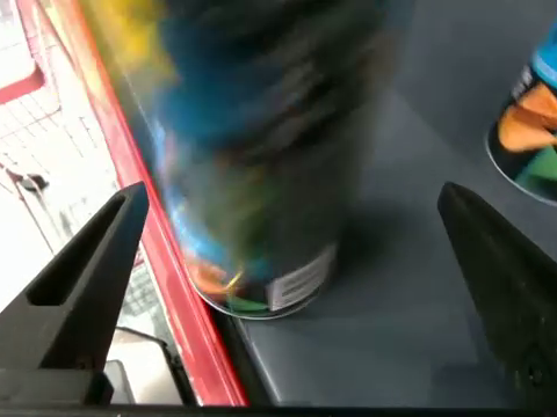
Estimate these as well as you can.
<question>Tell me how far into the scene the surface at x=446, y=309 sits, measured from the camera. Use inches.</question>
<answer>Estimated at 6.2 in.</answer>
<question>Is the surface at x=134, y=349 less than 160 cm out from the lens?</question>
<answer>yes</answer>
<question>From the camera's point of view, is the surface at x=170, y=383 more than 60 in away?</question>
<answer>no</answer>
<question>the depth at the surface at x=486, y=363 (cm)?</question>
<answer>That's 14.8 cm.</answer>
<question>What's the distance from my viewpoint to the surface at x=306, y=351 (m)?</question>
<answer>Approximately 0.154 m.</answer>
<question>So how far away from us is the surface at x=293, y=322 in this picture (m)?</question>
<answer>0.159 m.</answer>
